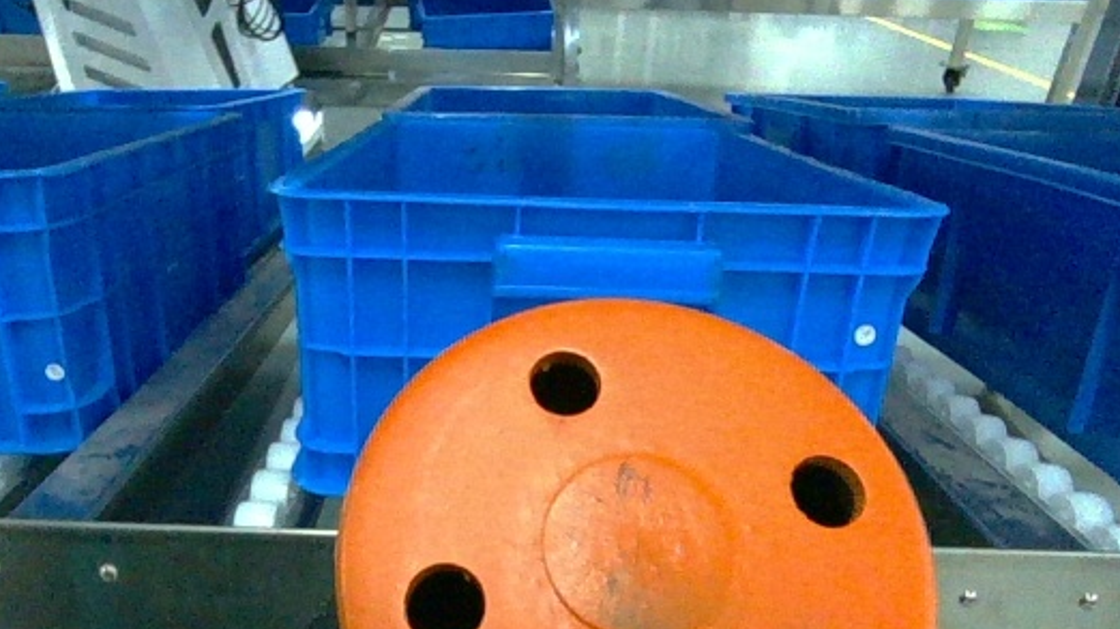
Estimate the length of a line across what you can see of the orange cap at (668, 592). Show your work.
Real size: about 4.7 cm
Edges: (340, 592), (934, 592)
Apparent size = 934 - 340 = 594 px
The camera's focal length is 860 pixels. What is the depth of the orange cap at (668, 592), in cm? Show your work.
Depth = focal length * real size / apparent size = 860 * 4.7 / 594 = 6.8 cm
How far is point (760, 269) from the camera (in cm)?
40.7
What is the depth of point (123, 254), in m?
0.54
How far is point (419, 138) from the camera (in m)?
0.80
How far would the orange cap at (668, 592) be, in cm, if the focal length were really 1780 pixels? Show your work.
Depth = focal length * real size / apparent size = 1780 * 4.7 / 594 = 14.1 cm
